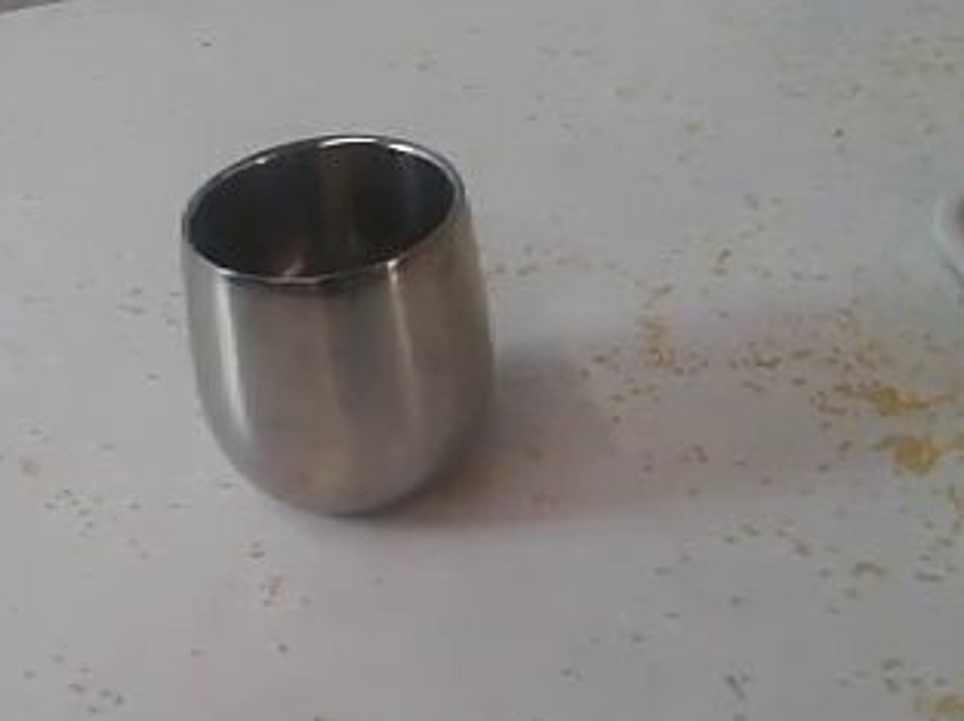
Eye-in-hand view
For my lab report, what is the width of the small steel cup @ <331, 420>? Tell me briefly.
Looks like 6.9 cm.
